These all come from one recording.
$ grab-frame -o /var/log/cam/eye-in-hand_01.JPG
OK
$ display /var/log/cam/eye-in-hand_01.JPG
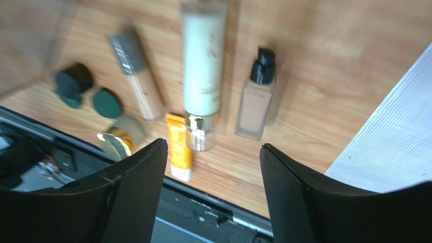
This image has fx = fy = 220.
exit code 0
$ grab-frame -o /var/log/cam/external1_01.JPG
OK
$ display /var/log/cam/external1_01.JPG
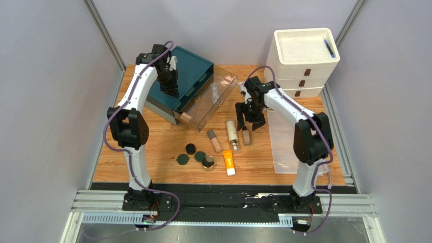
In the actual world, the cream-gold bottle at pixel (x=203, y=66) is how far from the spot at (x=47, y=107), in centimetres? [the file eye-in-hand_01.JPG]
36.1
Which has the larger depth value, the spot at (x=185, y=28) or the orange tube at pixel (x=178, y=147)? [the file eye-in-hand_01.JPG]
orange tube at pixel (x=178, y=147)
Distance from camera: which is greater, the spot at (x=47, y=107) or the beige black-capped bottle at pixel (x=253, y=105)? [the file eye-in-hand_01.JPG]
spot at (x=47, y=107)
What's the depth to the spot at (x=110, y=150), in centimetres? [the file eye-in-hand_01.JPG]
33.4
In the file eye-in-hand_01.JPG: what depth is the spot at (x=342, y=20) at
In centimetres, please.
18.9
